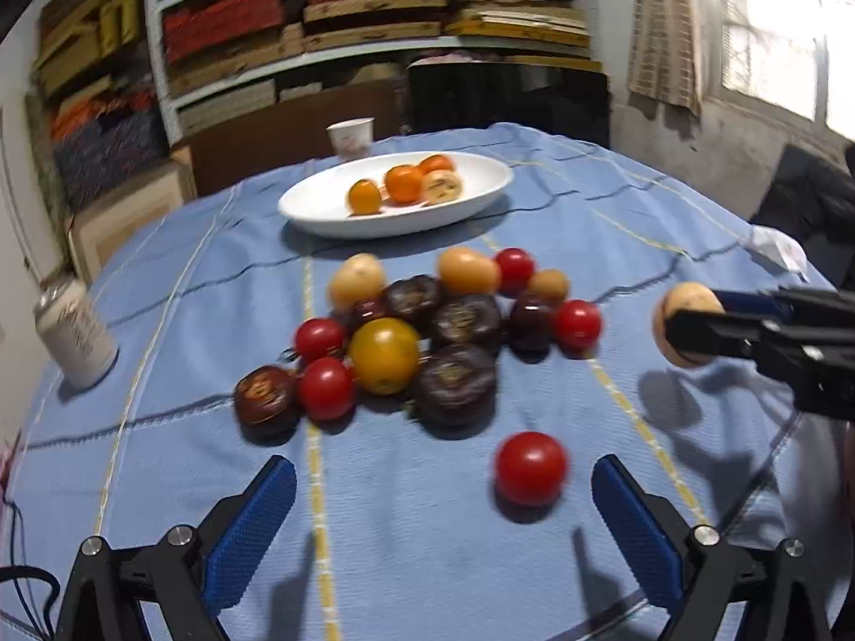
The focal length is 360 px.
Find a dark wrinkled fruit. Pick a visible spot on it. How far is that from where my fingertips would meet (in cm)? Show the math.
Where the fingertips would meet: pixel (442, 453), depth ≈ 13.1 cm
Dark wrinkled fruit: pixel (456, 383), depth ≈ 16.5 cm
Forward = object depth − fingertip depth = 16.5 − 13.1 = 3.4 cm
Right of the fingertips ≈ 0.6 cm
Down from the fingertips ≈ -2.3 cm
Distance = √(forward² + right² + down²) = √(3.4² + 0.6² + (-2.3)²) = 4.1 cm
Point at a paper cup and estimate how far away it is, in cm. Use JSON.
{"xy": [351, 138], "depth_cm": 48.6}
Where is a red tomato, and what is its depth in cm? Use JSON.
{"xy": [531, 463], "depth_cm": 12.5}
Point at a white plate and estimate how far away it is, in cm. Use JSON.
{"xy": [315, 204], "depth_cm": 37.4}
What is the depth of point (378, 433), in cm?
17.1
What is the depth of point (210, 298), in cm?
27.7
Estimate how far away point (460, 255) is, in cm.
22.1
